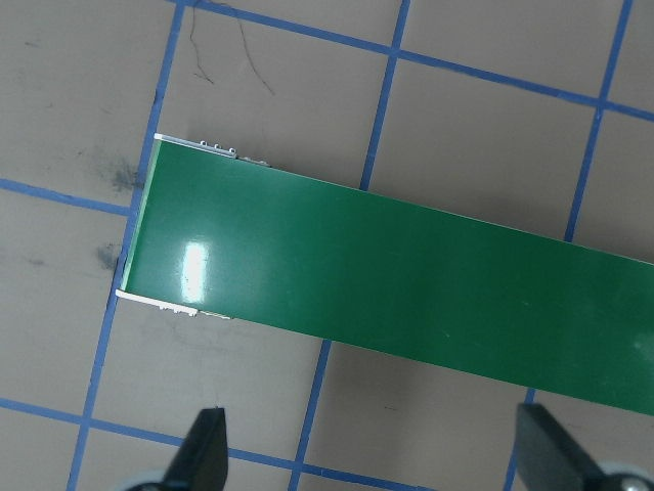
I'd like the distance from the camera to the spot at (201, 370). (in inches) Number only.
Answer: 20.9
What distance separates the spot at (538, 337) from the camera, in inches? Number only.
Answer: 18.2
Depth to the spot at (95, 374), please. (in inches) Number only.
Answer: 20.8
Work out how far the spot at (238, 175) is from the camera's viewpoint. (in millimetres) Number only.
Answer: 455
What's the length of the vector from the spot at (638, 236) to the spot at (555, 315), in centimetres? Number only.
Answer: 17.4
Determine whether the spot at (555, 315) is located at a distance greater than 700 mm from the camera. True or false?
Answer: false
